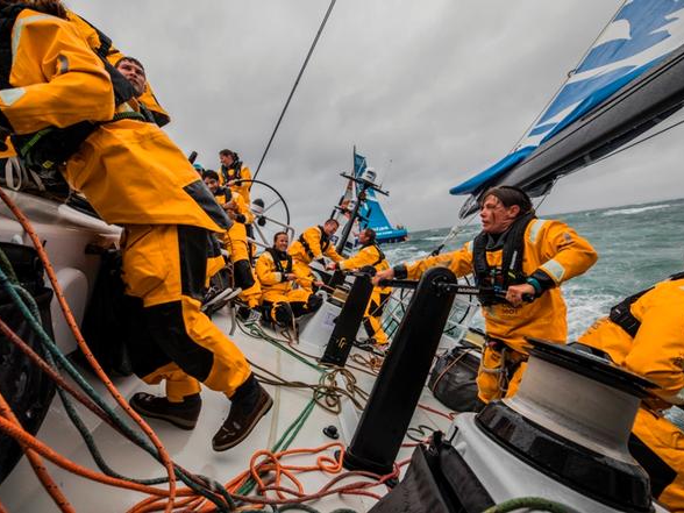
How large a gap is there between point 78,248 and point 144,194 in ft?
1.47

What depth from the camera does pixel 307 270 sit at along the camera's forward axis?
5.84 metres

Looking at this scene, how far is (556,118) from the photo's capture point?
2.62 m

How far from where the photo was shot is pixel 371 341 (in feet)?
15.6

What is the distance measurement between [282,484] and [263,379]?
91cm

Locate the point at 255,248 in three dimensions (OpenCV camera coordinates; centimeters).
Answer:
(-161, -15, 625)

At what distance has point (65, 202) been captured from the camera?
1618 mm

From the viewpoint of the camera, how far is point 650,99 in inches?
54.5

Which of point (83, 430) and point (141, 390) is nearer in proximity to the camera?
point (83, 430)

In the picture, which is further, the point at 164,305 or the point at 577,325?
the point at 577,325

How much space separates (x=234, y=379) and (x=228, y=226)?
60 centimetres

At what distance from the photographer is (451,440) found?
2.18 feet

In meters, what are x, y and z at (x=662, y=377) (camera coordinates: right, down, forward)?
(1.29, 0.49, 1.32)

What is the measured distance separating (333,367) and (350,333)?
318 millimetres

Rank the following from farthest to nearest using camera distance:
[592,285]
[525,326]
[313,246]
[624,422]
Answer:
[592,285] > [313,246] > [525,326] > [624,422]

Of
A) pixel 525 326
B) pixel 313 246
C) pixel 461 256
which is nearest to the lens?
pixel 525 326

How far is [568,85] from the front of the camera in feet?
9.09

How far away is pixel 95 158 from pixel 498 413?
53.3 inches

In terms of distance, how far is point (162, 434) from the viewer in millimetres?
1334

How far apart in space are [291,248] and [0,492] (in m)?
5.11

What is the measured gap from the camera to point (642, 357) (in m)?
1.37

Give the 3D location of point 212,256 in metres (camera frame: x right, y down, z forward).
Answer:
(-0.61, 0.00, 1.57)

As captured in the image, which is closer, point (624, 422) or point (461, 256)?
point (624, 422)
